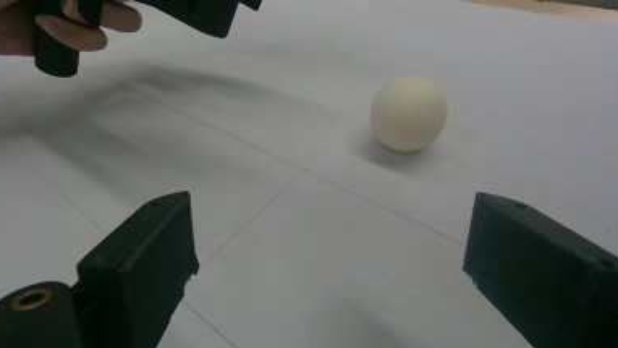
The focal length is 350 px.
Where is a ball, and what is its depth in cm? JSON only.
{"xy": [408, 114], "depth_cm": 17.5}
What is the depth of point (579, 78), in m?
0.24
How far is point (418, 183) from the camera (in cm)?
18.3
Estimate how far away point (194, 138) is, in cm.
22.4
